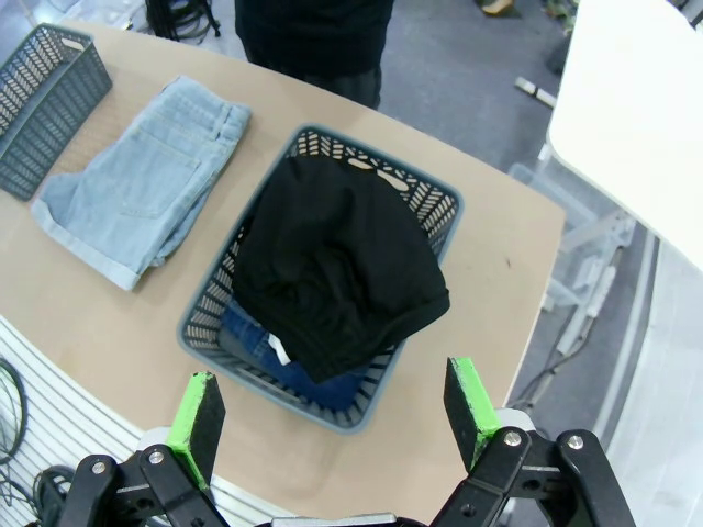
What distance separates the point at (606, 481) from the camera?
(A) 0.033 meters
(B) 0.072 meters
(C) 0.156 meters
(B)
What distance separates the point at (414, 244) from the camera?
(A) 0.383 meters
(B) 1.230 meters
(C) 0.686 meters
(A)
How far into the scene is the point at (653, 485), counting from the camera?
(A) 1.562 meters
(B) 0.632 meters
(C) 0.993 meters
(C)
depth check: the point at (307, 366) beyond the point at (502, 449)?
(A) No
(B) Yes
(B)
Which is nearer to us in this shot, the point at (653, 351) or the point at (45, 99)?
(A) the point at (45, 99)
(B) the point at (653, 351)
(A)
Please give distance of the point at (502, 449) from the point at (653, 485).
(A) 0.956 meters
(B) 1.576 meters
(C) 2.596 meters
(B)
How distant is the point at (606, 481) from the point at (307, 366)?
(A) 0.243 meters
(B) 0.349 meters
(B)
